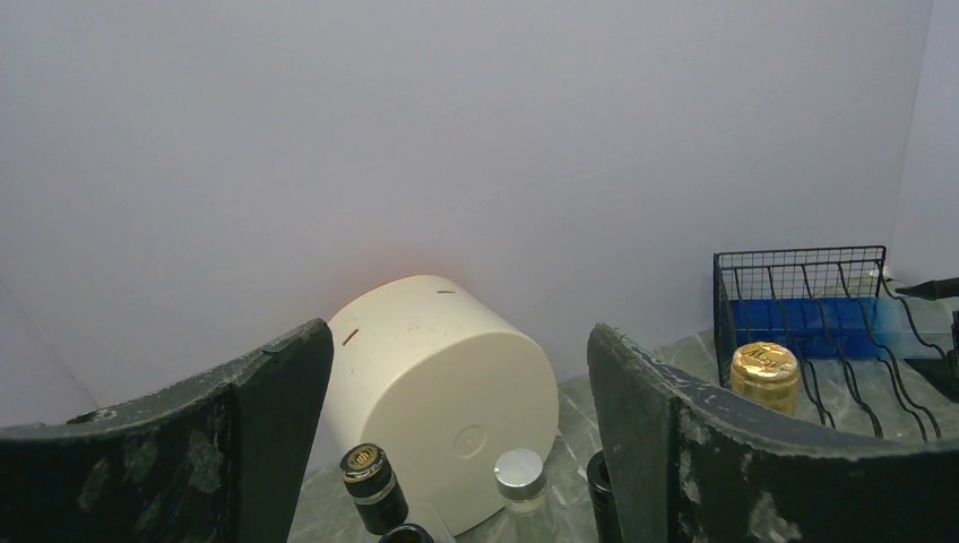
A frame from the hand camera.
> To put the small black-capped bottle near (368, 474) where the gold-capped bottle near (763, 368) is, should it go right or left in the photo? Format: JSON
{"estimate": "right"}
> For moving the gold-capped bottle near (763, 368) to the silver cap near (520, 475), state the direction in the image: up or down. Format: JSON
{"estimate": "down"}
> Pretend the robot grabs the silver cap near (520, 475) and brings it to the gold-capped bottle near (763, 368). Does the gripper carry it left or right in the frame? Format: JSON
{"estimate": "right"}
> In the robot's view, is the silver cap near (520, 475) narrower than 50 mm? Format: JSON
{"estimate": true}
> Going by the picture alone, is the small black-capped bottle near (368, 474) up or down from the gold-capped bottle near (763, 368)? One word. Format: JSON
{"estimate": "down"}
